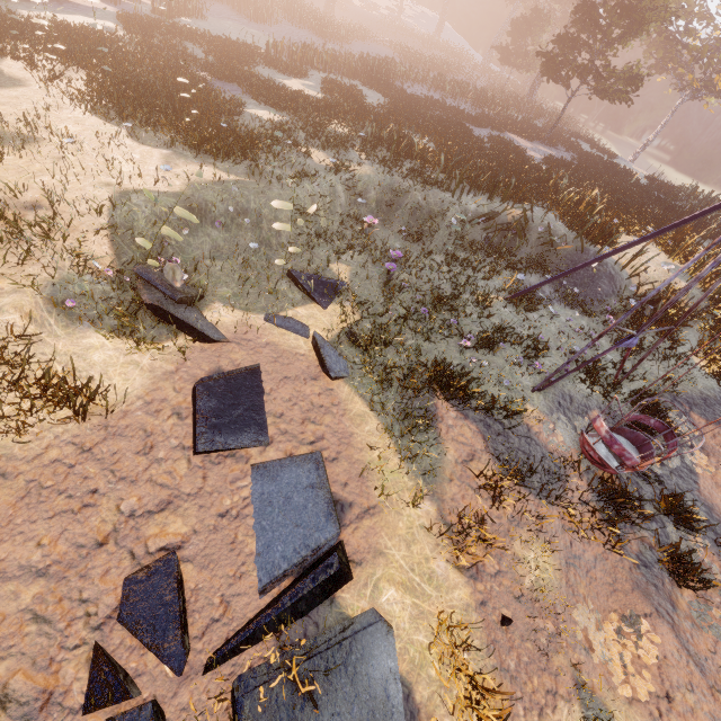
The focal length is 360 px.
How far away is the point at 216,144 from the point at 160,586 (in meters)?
10.3

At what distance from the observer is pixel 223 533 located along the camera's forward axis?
471 centimetres

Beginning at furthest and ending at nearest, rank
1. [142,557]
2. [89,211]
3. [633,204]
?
[633,204] → [89,211] → [142,557]

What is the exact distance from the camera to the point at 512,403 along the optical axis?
759 cm

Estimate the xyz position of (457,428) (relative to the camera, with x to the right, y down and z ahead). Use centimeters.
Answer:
(190, 133, 702)

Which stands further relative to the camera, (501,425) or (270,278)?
(270,278)

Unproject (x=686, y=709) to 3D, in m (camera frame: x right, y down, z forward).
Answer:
(4.33, 4.63, 4.79)

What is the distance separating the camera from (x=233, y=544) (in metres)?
4.65

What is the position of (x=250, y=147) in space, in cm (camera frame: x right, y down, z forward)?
(-314, -610, 1030)

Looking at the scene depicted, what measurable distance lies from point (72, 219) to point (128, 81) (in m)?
7.83

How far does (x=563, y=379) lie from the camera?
907cm

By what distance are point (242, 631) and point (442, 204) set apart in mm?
12705

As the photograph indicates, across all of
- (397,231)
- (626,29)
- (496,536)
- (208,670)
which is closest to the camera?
(208,670)

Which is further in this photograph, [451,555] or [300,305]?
[300,305]

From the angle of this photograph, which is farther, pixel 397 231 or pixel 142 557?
pixel 397 231

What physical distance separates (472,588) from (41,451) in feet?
20.3

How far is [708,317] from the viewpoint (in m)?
13.0

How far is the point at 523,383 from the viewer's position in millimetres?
8516

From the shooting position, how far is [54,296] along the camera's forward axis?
6.11m

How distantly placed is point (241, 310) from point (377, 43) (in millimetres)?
56064

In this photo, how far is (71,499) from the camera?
14.8 ft

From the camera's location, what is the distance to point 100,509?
452cm

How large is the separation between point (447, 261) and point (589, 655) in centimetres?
969
